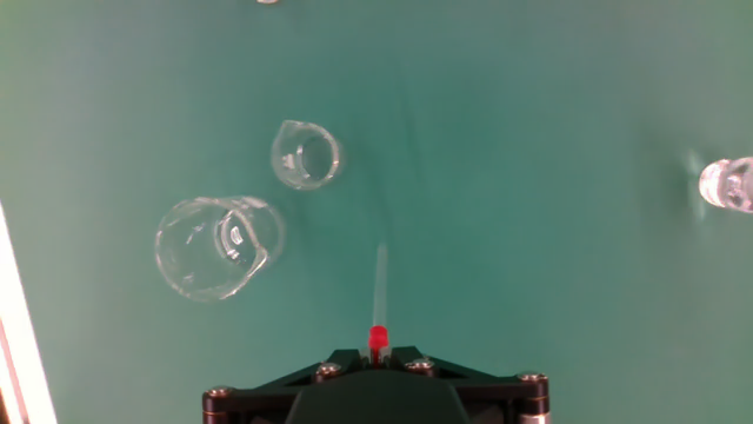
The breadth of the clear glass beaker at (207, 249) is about 13.8 cm.
